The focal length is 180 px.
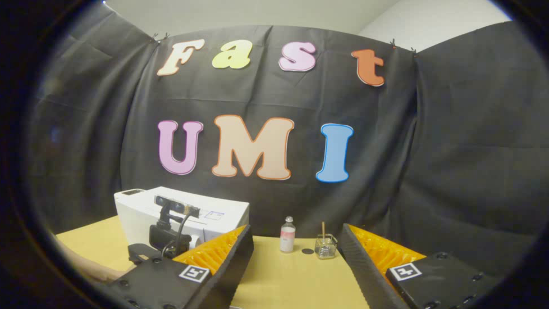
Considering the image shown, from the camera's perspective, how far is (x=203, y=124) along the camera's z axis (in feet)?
2.69

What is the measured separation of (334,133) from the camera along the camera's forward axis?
2.537ft

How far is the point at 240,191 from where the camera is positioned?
809 millimetres

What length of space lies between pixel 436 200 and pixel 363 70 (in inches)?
31.37

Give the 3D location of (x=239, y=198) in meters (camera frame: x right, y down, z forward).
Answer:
(-0.165, 0.229, 0.810)

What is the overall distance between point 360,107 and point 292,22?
1.66 metres

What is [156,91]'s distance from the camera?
84.3 centimetres

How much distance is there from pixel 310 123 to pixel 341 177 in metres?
0.32

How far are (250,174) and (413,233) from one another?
839 millimetres

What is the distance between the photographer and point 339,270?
20.57 inches

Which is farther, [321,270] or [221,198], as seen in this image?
[221,198]

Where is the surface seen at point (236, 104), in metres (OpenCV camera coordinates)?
(-0.184, -0.262, 0.805)

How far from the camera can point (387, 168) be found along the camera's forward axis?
75.9cm

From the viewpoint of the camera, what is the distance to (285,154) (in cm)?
78.8

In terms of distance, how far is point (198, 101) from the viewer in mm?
825

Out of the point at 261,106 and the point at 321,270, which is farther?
the point at 261,106

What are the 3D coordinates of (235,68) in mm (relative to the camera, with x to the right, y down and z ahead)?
(-215, -496, 812)

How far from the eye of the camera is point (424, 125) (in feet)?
2.10

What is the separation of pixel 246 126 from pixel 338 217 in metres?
0.66

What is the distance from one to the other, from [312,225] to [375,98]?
0.79 m
